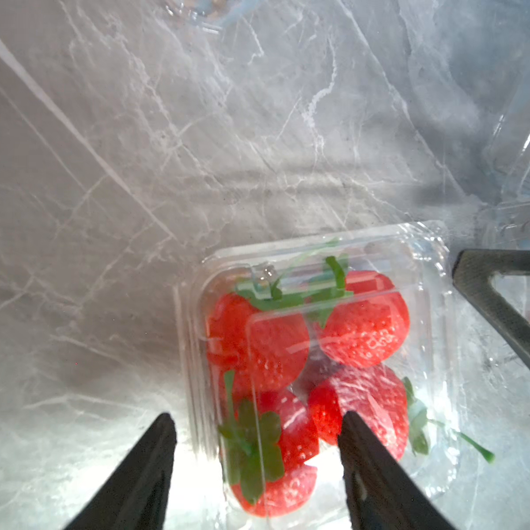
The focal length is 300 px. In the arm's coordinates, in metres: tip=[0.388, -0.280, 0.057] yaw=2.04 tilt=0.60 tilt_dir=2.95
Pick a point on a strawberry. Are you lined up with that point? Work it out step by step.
Strawberry: pixel (367, 391)
Where the gripper would land, going straight down: (257, 421)
Offset right in the picture ≈ 0.044 m
Offset up in the picture ≈ 0.003 m
Picture right, in the arm's axes = (cos(yaw), sin(yaw)) = (cos(2.04), sin(2.04)) = (-0.452, 0.892)
Picture up, in the arm's axes = (-sin(yaw), cos(yaw)) = (-0.892, -0.452)
Move = offset right × picture right + offset up × picture up = 0.044 × (-0.452, 0.892) + 0.003 × (-0.892, -0.452) = (-0.023, 0.038) m
Target = tip + move = (0.388, -0.280) + (-0.023, 0.038) = (0.365, -0.242) m
Distance to move = √((-0.023)² + 0.038²) = 0.044 m
Lined up (within 0.02 m)? 0.044 ≥ 0.02, so no
